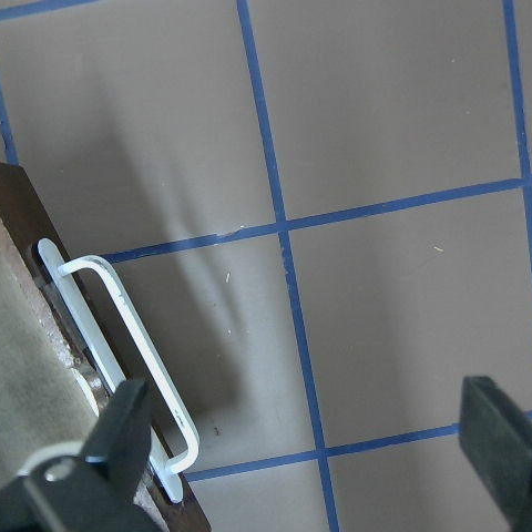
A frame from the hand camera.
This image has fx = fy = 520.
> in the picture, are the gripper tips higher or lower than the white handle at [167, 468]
higher
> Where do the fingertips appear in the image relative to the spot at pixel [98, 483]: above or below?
above
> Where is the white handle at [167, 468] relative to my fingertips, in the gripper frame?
left: 3.4 in, down: 5.9 in, forward: 7.3 in
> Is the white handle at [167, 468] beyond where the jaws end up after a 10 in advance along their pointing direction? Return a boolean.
false
